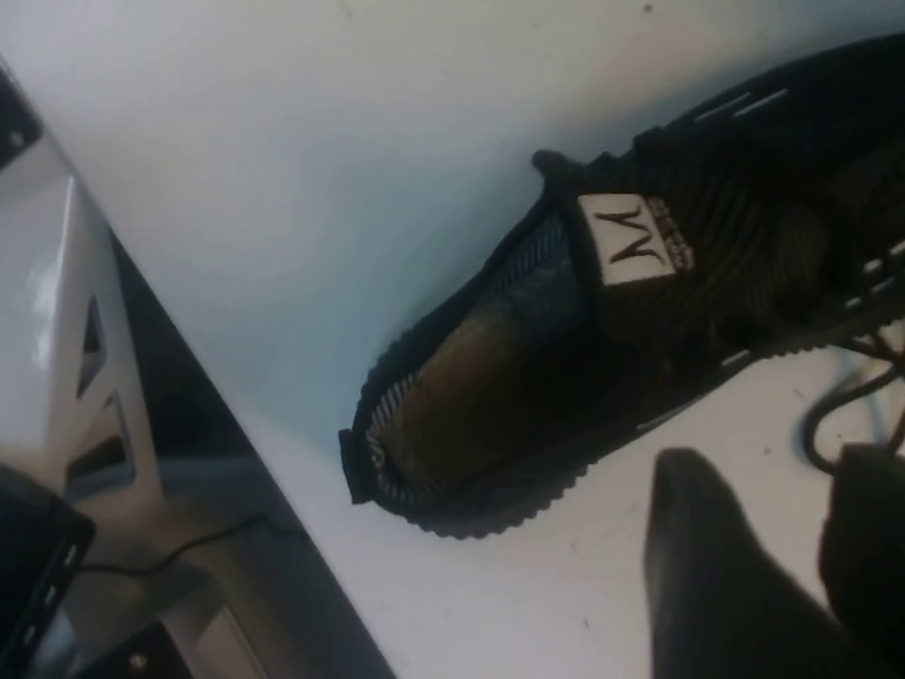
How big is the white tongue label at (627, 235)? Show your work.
Real size ≈ 2.8 cm
Endpoints: (615, 194), (640, 278)
Apparent size = √((640 − 615)² + (278 − 194)²) = 88 px
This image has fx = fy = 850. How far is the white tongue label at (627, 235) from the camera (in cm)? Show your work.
Depth = focal length × real size / apparent size = 850 × 2.8 / 88 = 27.0 cm
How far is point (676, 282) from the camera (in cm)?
25.5
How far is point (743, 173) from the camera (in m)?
0.270
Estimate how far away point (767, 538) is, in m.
0.303
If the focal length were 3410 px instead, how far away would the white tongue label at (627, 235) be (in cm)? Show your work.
Depth = focal length × real size / apparent size = 3410 × 2.8 / 88 = 108.5 cm
